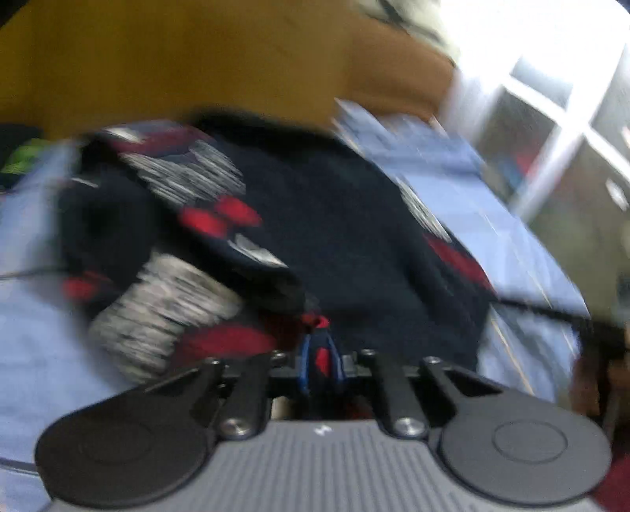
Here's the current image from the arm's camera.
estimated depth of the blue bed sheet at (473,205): 45.9 centimetres.
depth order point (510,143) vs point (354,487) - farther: Point (510,143).
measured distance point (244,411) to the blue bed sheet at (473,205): 50.4 centimetres.
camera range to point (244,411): 6.6 centimetres.
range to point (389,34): 39.7 centimetres.
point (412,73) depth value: 47.4 centimetres.
